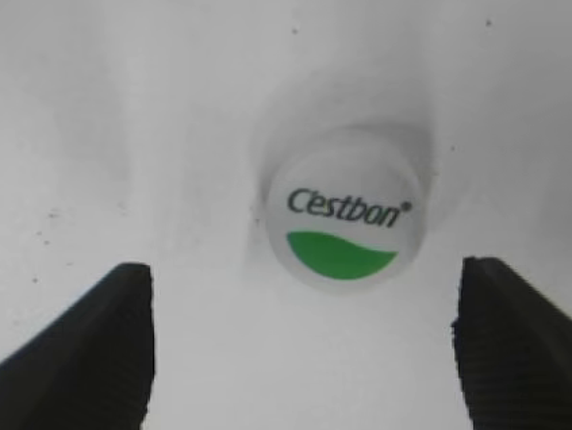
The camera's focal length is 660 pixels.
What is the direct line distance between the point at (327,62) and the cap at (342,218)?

2.8 cm

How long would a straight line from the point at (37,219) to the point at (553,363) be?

9.9 cm

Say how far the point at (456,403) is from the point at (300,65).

7.7 cm

